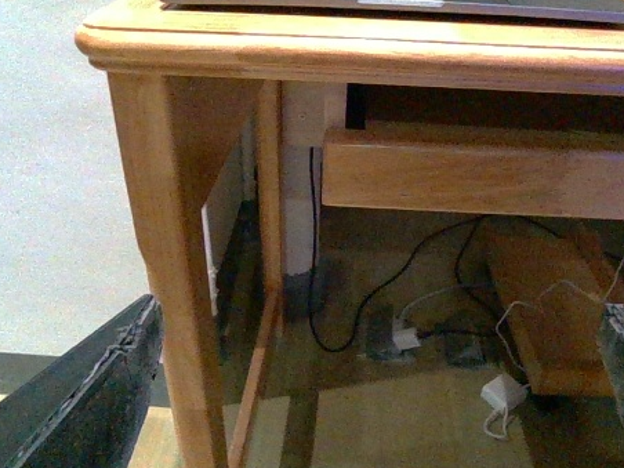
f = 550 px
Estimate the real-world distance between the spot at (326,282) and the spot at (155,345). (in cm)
roughly 115.0 cm
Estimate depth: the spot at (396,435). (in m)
roughly 0.938 m
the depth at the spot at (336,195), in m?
roughly 0.335 m
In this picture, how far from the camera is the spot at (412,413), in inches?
roughly 38.3 in
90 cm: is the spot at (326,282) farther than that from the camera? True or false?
true
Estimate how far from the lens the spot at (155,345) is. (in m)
roughly 0.100 m
